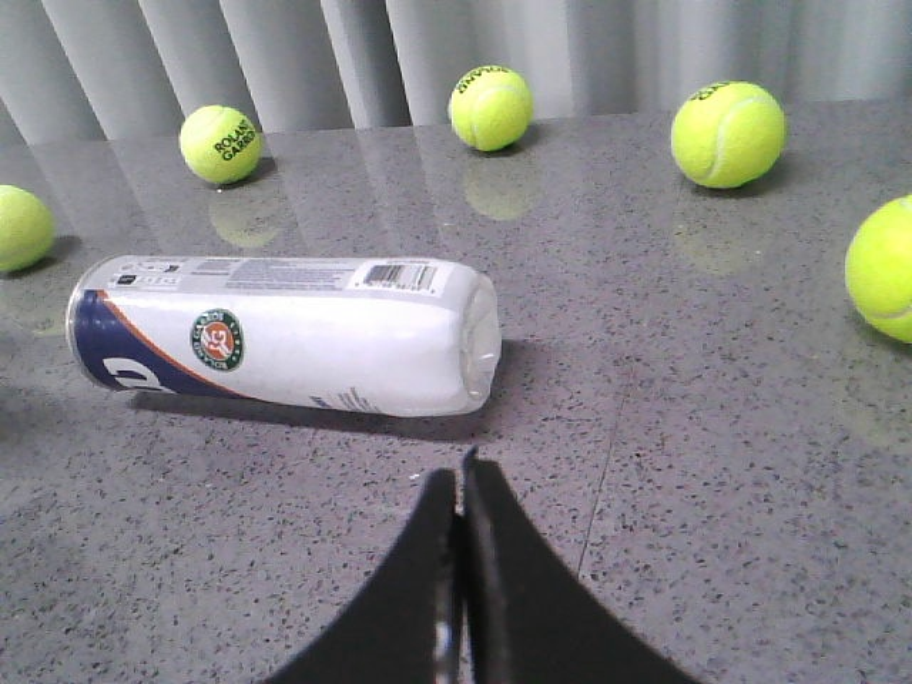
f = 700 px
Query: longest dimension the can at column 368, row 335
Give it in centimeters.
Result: Estimated 21.2 cm.
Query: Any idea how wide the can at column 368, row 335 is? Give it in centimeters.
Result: I'd estimate 6.8 cm.
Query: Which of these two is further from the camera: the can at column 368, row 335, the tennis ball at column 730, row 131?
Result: I'd go with the tennis ball.
